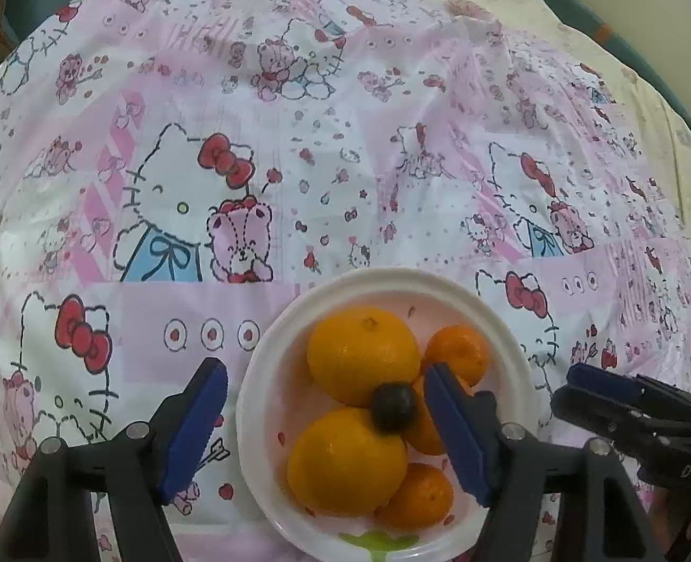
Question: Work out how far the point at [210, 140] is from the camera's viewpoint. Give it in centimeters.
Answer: around 22.3 cm

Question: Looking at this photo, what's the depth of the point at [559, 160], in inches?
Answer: around 13.0 in

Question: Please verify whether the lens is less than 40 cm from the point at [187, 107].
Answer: yes

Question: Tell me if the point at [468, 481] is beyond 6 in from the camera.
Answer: no

